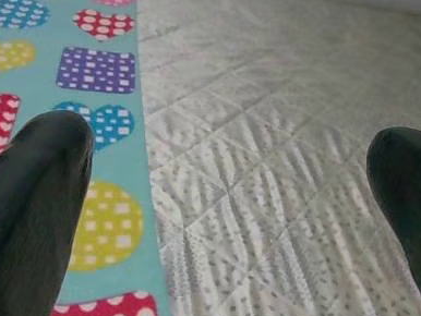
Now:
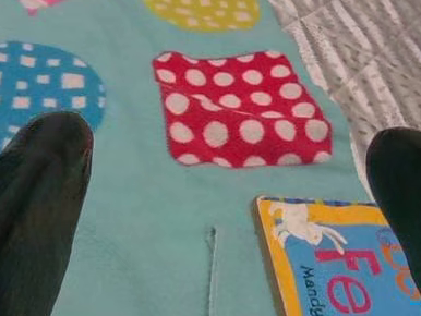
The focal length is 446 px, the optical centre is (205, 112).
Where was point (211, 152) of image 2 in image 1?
out of view
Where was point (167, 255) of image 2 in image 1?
out of view
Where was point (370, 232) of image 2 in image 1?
out of view
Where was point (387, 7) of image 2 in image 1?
[275, 198]
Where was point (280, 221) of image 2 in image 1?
out of view
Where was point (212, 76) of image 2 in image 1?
out of view
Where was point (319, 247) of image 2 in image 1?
out of view
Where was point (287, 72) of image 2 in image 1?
out of view
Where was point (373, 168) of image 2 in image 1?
on the gripper
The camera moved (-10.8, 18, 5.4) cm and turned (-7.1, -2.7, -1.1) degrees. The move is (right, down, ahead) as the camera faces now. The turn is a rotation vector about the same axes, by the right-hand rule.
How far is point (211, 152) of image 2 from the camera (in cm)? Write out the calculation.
Match in image 1: out of view, so can't triangulate
Depth by eye ≈ 32.2 cm
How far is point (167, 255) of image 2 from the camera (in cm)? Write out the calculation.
Match in image 1: out of view, so can't triangulate
Depth by eye ≈ 25.4 cm
